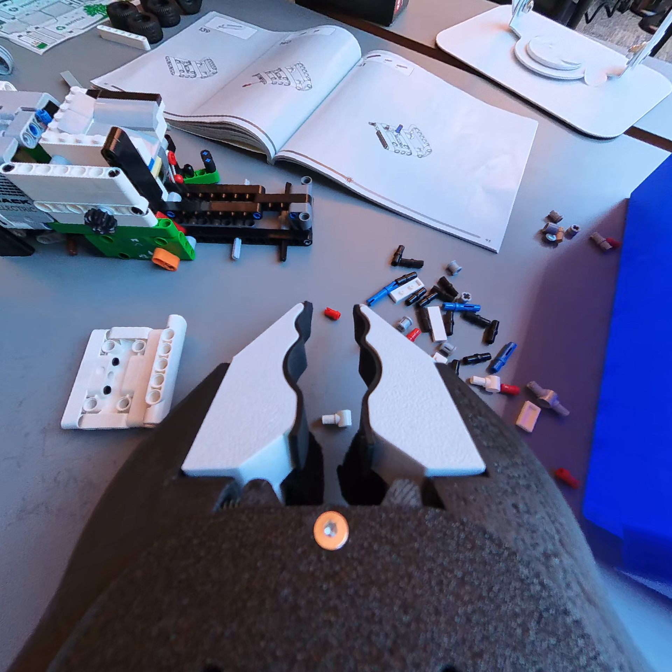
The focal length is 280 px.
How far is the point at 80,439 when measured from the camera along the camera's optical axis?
0.481 feet

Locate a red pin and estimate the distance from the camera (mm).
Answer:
(331, 313), 178 mm

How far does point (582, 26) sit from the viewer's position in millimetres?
1342

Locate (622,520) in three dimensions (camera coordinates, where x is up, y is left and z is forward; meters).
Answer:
(-0.080, -0.124, 0.122)

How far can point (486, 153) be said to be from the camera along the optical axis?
249mm

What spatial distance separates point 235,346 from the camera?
171 mm

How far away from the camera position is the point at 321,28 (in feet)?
0.921

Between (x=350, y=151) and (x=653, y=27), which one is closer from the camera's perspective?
(x=350, y=151)

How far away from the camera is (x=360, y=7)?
12.90 inches

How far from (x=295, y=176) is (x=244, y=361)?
19.3 cm

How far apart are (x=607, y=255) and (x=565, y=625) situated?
267 millimetres

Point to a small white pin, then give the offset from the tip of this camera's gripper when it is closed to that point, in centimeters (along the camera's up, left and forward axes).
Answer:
(336, 418), offset (-6.0, -0.1, 0.0)

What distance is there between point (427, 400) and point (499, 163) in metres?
0.263

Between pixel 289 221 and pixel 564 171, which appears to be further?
pixel 564 171

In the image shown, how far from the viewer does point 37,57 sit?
0.274 m

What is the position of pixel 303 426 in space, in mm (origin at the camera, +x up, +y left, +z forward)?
(-25, 9, 77)

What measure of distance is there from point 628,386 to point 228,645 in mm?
206

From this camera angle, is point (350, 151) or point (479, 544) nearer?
point (479, 544)

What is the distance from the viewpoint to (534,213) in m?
0.227

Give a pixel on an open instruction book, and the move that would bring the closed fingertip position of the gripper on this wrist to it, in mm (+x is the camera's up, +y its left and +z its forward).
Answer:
[327,120], offset (169, 6, 88)
